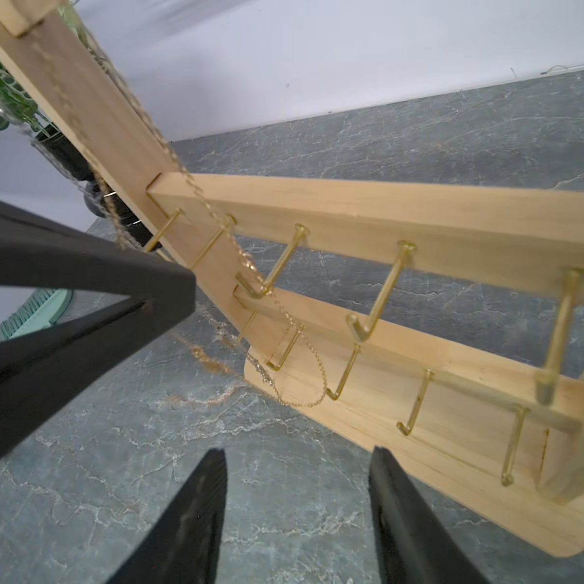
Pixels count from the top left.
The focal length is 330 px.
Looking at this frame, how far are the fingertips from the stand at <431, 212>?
Approximately 0.078 metres.
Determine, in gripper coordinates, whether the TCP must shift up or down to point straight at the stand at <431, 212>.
Up.
